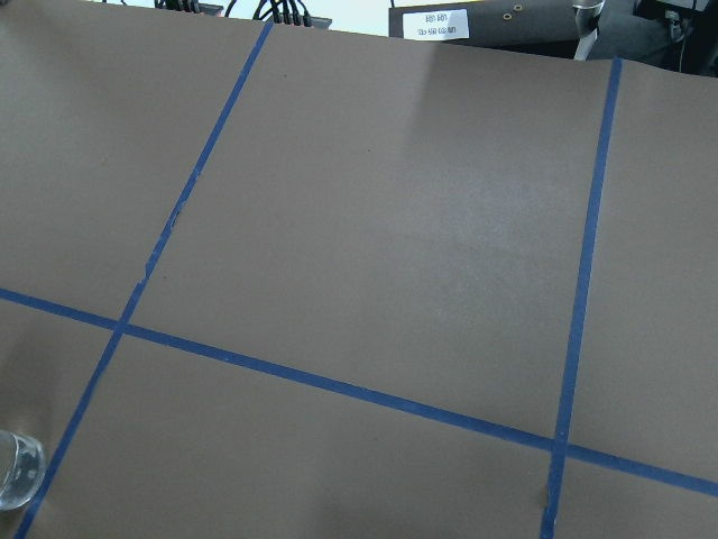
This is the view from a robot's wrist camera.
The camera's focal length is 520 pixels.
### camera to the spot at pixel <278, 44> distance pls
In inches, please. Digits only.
24.3

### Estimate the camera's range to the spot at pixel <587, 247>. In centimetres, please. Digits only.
47.1

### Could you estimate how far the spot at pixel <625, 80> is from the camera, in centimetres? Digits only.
53.9

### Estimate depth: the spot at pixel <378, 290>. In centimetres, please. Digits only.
47.7

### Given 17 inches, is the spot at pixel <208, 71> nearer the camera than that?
no

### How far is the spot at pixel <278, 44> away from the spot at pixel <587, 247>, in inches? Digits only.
16.4

